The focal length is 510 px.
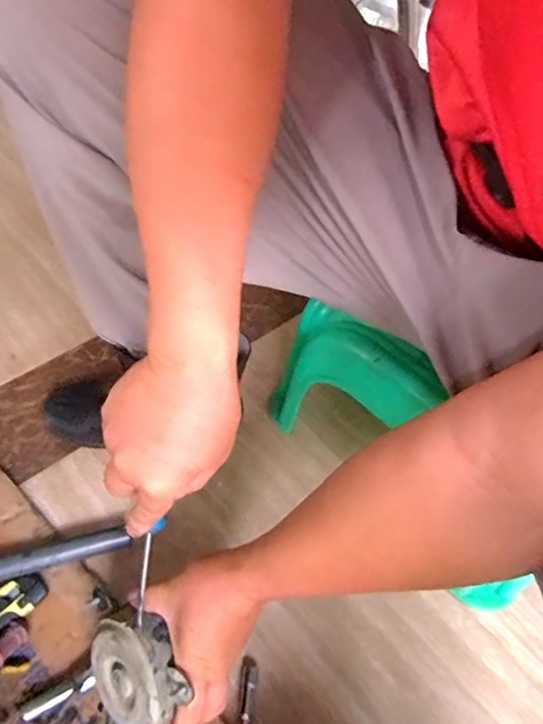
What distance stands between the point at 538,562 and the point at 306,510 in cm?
15.5

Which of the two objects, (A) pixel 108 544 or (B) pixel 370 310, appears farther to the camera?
(A) pixel 108 544

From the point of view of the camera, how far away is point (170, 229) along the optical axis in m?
0.281

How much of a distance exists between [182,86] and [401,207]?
16.1 centimetres

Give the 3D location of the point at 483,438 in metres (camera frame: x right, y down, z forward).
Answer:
(0.099, 0.036, 0.240)

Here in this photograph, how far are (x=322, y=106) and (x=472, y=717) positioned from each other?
0.575 metres

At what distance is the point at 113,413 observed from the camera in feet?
1.073

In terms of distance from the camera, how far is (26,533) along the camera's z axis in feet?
1.836

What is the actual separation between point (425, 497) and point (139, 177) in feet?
0.768

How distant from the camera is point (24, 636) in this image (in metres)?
0.498

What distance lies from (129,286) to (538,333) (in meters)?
0.348

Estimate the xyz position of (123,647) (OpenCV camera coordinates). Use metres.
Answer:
(-0.121, 0.235, 0.418)

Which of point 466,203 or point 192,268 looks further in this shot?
point 466,203

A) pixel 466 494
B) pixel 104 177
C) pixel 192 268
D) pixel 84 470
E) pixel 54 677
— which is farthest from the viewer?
pixel 84 470

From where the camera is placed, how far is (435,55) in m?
0.317

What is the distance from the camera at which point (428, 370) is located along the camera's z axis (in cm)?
44.5

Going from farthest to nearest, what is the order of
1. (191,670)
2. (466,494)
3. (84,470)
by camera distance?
(84,470) → (191,670) → (466,494)

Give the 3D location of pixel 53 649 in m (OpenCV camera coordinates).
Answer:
(-0.216, 0.285, 0.502)

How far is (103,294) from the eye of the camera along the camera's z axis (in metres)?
0.471

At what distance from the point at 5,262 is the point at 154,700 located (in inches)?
28.55

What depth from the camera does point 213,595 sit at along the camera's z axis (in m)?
0.400

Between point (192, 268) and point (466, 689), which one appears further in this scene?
point (466, 689)

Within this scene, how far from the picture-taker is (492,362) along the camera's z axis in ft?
1.024
